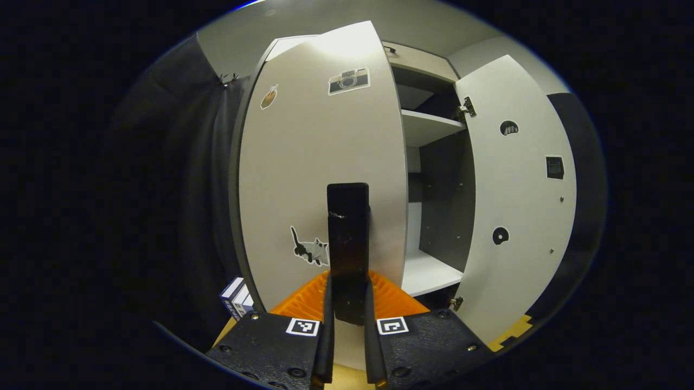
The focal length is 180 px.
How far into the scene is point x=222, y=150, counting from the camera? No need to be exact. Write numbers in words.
Five hundred seventy millimetres.
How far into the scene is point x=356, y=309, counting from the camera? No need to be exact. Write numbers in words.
One hundred fourteen millimetres.
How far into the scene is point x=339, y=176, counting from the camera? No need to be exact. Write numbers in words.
One hundred fifty-four millimetres.
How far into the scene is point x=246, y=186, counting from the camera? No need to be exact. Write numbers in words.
One hundred sixty-nine millimetres.
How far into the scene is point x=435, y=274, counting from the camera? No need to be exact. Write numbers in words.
Two hundred seventy-seven millimetres.
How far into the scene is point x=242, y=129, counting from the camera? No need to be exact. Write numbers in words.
One hundred sixty-six millimetres.
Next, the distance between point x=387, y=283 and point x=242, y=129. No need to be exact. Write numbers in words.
Two hundred thirty-four millimetres.
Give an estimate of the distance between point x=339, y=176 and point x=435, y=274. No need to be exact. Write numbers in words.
Two hundred ninety-one millimetres.
